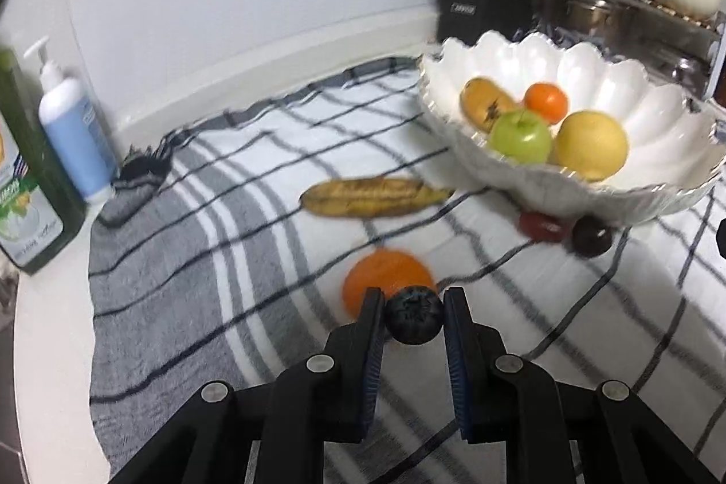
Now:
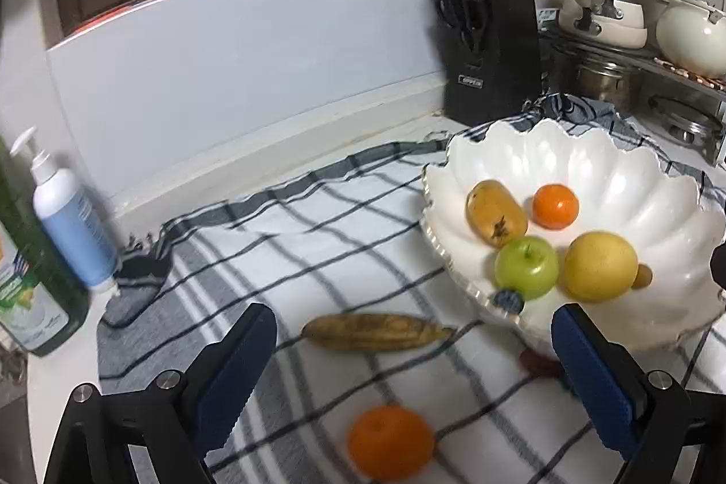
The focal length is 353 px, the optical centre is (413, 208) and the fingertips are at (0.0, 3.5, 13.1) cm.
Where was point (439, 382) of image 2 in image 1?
[438, 244]
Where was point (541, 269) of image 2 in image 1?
[533, 137]
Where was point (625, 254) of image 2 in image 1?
[614, 130]
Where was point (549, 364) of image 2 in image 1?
[548, 223]
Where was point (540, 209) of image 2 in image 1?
[531, 102]
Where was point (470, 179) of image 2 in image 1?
[463, 76]
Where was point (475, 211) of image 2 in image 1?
[469, 98]
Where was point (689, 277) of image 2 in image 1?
[680, 168]
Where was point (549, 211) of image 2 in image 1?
[539, 105]
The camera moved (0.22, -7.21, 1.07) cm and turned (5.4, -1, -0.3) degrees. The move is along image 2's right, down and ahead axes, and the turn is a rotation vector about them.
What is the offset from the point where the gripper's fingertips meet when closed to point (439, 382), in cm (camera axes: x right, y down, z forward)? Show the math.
Same point in image 1: (438, 244)
Lens distortion: too large to triangulate
Depth by eye: about 21.6 cm
Right of the camera: about 1.8 cm
Down from the camera: about 11.7 cm
From the fingertips = (right, down, depth) - fingertips = (1.8, 11.7, 21.6) - (0.0, 3.5, 13.1) = (1.8, 8.2, 8.5) cm
Would closing now pinch that exact spot? no
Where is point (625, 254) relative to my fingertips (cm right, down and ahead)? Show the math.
Same point in image 1: (614, 130)
Lens distortion: too large to triangulate
Depth by eye: about 22.7 cm
Right of the camera: about 15.7 cm
Down from the camera: about 3.5 cm
From the fingertips = (right, down, depth) - fingertips = (15.7, 3.5, 22.7) - (0.0, 3.5, 13.1) = (15.7, 0.0, 9.6) cm
Would closing now pinch that exact spot? no
